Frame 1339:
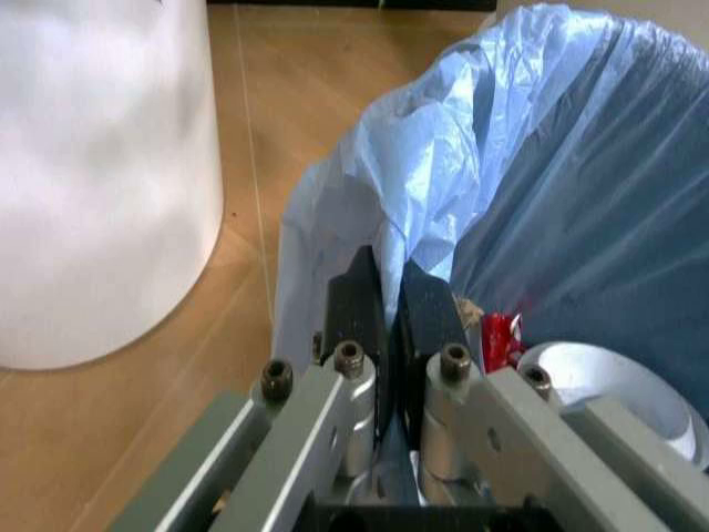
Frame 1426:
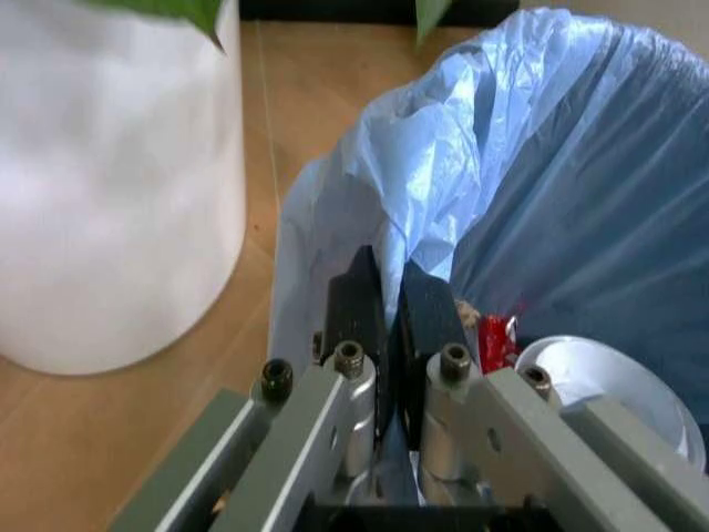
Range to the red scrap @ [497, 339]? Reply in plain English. 25.6 cm from the camera.
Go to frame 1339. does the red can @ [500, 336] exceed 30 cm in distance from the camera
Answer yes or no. no
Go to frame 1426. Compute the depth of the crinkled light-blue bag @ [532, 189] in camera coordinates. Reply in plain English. 20.2 cm.
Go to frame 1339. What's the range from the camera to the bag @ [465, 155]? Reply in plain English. The depth is 12.2 cm.
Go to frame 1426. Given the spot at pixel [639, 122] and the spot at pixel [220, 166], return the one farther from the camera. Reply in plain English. Farther: the spot at pixel [220, 166]
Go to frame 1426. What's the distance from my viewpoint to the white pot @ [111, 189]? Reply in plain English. I'd say 25.7 cm.
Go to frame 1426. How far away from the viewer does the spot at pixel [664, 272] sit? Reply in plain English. Estimated at 19.9 cm.
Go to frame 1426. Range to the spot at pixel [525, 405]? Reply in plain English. I'd say 6.9 cm.
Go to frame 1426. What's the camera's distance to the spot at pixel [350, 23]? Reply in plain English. That's 75.5 cm.
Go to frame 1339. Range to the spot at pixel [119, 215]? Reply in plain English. I'd estimate 29.4 cm.
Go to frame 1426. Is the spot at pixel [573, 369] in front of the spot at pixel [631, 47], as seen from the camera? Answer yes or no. no
